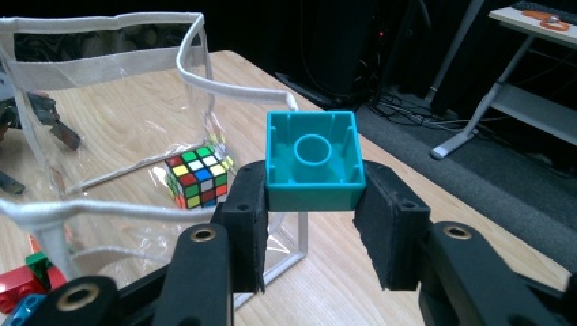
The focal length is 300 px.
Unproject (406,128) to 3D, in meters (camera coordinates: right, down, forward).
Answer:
(0.750, -0.227, 1.867)

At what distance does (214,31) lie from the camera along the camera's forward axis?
1.544 m

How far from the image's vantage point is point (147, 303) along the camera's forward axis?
0.202ft

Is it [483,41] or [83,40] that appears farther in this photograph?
[483,41]

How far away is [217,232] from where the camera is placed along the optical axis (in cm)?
6.8

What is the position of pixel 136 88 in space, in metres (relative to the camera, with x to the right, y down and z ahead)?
(-0.286, -0.143, 0.558)

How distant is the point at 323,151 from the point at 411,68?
2295 mm

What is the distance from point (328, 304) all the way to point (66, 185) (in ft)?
1.136

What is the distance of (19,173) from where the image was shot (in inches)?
14.84

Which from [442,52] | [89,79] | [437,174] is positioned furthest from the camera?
[442,52]

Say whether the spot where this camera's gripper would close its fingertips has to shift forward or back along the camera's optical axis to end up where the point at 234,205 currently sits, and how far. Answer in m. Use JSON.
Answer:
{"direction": "back", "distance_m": 0.040}

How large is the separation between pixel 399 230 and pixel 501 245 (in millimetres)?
438

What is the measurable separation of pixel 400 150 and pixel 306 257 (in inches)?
58.53

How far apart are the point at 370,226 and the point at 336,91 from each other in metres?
1.838

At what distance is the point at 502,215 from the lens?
140.3 centimetres

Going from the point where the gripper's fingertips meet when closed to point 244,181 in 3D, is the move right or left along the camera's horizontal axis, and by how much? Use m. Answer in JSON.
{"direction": "left", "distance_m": 0.022}

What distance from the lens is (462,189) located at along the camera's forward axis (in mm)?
1502

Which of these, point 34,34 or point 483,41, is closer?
point 34,34

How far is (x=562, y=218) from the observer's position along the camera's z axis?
144.4cm

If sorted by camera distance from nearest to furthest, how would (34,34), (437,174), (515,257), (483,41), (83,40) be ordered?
(34,34) < (83,40) < (515,257) < (437,174) < (483,41)

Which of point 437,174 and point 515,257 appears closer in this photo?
point 515,257

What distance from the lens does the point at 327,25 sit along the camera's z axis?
1620 mm

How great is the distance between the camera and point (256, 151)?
0.473m

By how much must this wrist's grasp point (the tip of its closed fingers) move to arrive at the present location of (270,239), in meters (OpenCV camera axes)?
(-0.030, 0.083, 0.245)

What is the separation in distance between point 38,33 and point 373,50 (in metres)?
1.923

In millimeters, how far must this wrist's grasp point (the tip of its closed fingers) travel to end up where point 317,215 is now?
291

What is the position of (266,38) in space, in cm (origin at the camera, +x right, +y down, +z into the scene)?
(-12.5, -72.9, 171.1)
